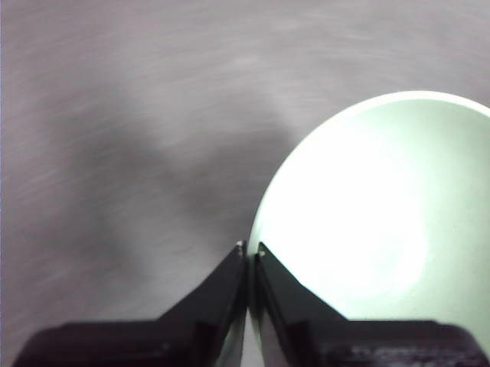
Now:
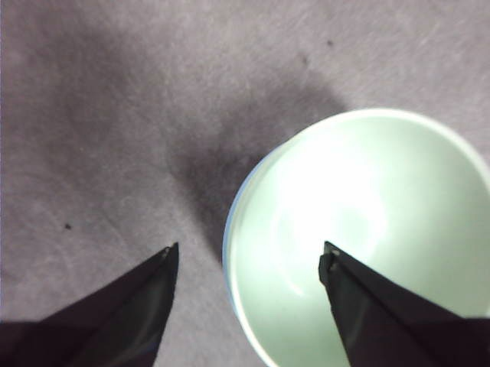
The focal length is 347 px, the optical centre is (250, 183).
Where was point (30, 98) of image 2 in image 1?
[168, 165]
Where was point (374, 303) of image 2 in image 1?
on the gripper
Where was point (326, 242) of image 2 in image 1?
on the gripper
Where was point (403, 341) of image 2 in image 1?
on the gripper
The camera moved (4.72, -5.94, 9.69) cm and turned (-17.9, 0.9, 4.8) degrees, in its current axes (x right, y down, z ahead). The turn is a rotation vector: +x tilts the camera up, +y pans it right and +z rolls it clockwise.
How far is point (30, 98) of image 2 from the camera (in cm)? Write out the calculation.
In image 1: (168, 165)
Lens distortion: small
With the camera's turn undone = (168, 165) rotated by (17.9, -0.9, -4.8) degrees = (151, 58)
Parallax in x = 151 - 30 = 121 px
Pixels from centre = 151 - 250 = -99 px
Depth = (focal length * move right - pixels from centre * move ahead) / parallax = (347 * 4.72 - (-99) * 9.69) / 121 = (1637.84 - (-959.31)) / 121 = 2597.15 / 121 = 21.5 cm
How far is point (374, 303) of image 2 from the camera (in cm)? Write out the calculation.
In image 1: it moves with the camera, so can't triangulate
Estimated depth ≈ 9.1 cm
